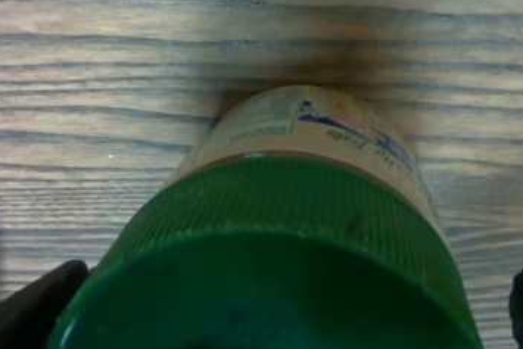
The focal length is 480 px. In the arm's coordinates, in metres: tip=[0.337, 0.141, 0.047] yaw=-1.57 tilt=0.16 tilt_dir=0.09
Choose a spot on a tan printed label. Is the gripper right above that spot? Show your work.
Tan printed label: at (310, 121)
Spot straight below the gripper: (319, 180)
Error right in the image ≈ -0.001 m
Error up in the image ≈ 0.030 m
Image right, in the arm's axes = (cos(yaw), sin(yaw)) = (cos(-1.57), sin(-1.57)) = (0.001, -1.000)
Image up, in the arm's axes = (-sin(yaw), cos(yaw)) = (1.000, 0.001)
Move = error right · image right + error up · image up = -0.001 · (0.001, -1.000) + 0.030 · (1.000, 0.001) = (0.030, 0.001) m
Goal = tip + move = (0.337, 0.141) + (0.030, 0.001) = (0.367, 0.142) m
Length of the move = √(0.030² + 0.001²) = 0.030 m
Lined up (within 0.02 m)? 0.030 ≥ 0.02, so no
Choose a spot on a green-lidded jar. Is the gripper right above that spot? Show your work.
Green-lidded jar: at (277, 277)
Spot straight below the gripper: (319, 180)
Error right in the image ≈ -0.004 m
Error up in the image ≈ 0.021 m, after correcting for the viewing angle (in raw pixels, the point is below the landing spot)
Image right, in the arm's axes = (cos(yaw), sin(yaw)) = (cos(-1.57), sin(-1.57)) = (0.001, -1.000)
Image up, in the arm's axes = (-sin(yaw), cos(yaw)) = (1.000, 0.001)
Move = error right · image right + error up · image up = -0.004 · (0.001, -1.000) + 0.021 · (1.000, 0.001) = (0.021, 0.004) m
Goal = tip + move = (0.337, 0.141) + (0.021, 0.004) = (0.358, 0.145) m
Length of the move = √(0.021² + 0.004²) = 0.021 m
Lined up (within 0.02 m)? 0.021 ≥ 0.02, so no
